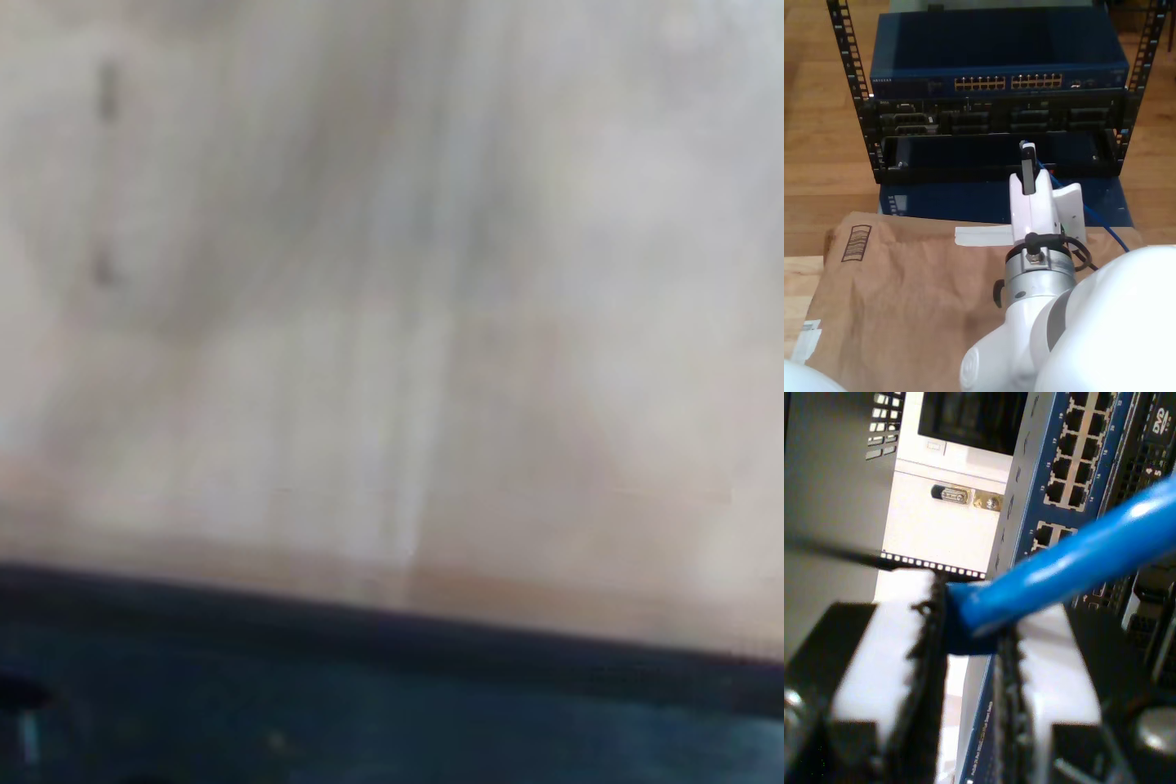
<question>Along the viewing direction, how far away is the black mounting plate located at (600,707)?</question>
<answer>12.7 cm.</answer>
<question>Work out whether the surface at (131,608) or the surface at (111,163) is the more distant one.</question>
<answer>The surface at (131,608).</answer>
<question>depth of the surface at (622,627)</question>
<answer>12.9 cm.</answer>
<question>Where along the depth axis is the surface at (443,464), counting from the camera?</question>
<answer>11.9 cm.</answer>
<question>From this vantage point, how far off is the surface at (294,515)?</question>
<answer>12.3 cm.</answer>
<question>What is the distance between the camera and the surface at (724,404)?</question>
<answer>11.3 cm.</answer>
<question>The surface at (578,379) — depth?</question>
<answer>11.3 cm.</answer>
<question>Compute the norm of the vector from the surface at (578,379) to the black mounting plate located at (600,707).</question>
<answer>2.9 cm.</answer>
